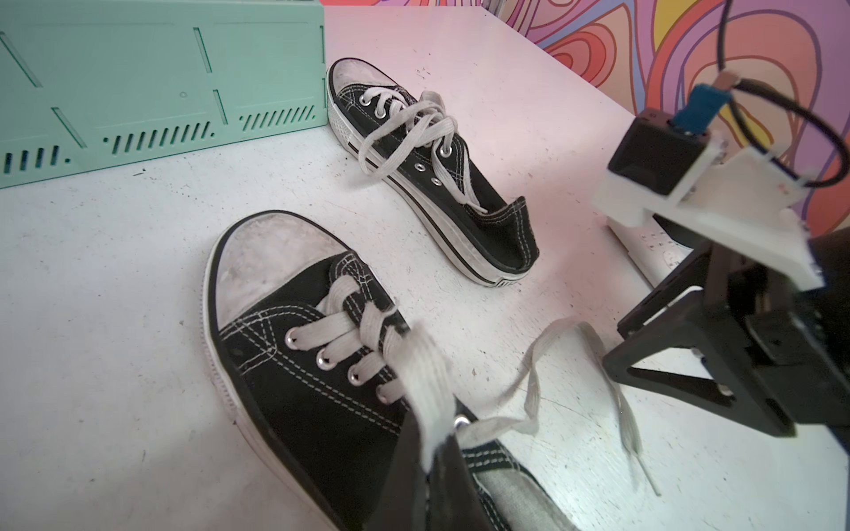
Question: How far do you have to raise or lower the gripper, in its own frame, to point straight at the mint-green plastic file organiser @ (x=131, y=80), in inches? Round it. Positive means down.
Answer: -4

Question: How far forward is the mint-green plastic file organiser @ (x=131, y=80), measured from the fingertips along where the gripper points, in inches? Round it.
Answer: 6

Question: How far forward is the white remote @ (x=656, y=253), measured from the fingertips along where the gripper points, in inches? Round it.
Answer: 7

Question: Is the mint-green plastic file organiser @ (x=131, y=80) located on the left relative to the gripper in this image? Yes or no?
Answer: Yes.

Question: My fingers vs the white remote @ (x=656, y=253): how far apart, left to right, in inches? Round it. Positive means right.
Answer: +8

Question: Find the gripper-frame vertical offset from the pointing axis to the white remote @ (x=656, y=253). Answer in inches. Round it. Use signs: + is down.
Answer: +1

